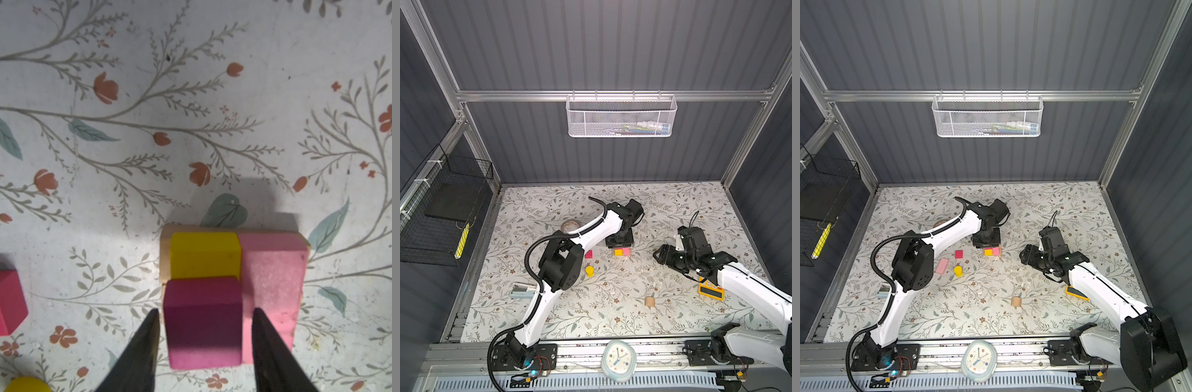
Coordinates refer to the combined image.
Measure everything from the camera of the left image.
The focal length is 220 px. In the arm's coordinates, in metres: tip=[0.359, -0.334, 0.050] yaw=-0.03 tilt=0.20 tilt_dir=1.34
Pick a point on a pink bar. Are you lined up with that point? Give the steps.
Pink bar: pixel (273, 288)
Going straight down, the gripper lands at: (203, 323)
Offset right in the picture ≈ 0.032 m
Offset up in the picture ≈ 0.011 m
Picture right, in the arm's axes = (cos(yaw), sin(yaw)) = (cos(-0.03), sin(-0.03)) = (1.000, -0.030)
Picture up, in the arm's axes = (-sin(yaw), cos(yaw)) = (0.030, 1.000)
Move = offset right · picture right + offset up · picture up = 0.032 · (1.000, -0.030) + 0.011 · (0.030, 1.000) = (0.032, 0.010) m
Goal = tip + move = (0.359, -0.334) + (0.032, 0.010) = (0.391, -0.324) m
Distance to move = √(0.032² + 0.010²) = 0.034 m
Lined up (within 0.02 m)? 0.034 ≥ 0.02, so no
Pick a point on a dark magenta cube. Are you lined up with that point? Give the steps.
Dark magenta cube: pixel (203, 322)
Going straight down, the gripper lands at: (203, 323)
Offset right in the picture ≈ 0.000 m
Offset up in the picture ≈ 0.009 m
Picture right, in the arm's axes = (cos(yaw), sin(yaw)) = (cos(-0.03), sin(-0.03)) = (1.000, -0.030)
Picture up, in the arm's axes = (-sin(yaw), cos(yaw)) = (0.030, 1.000)
Move = offset right · picture right + offset up · picture up = 0.000 · (1.000, -0.030) + 0.009 · (0.030, 1.000) = (0.000, 0.009) m
Goal = tip + move = (0.359, -0.334) + (0.000, 0.009) = (0.359, -0.325) m
Distance to move = √(0.000² + 0.009²) = 0.009 m
Lined up (within 0.02 m)? 0.009 < 0.02, so yes
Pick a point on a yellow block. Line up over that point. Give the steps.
Yellow block: pixel (205, 254)
Going straight down, the gripper lands at: (203, 323)
Offset right in the picture ≈ 0.001 m
Offset up in the picture ≈ 0.027 m
Picture right, in the arm's axes = (cos(yaw), sin(yaw)) = (cos(-0.03), sin(-0.03)) = (1.000, -0.030)
Picture up, in the arm's axes = (-sin(yaw), cos(yaw)) = (0.030, 1.000)
Move = offset right · picture right + offset up · picture up = 0.001 · (1.000, -0.030) + 0.027 · (0.030, 1.000) = (0.002, 0.027) m
Goal = tip + move = (0.359, -0.334) + (0.002, 0.027) = (0.361, -0.307) m
Distance to move = √(0.002² + 0.027²) = 0.027 m
Already lined up (within 0.02 m)? 0.027 ≥ 0.02, so no
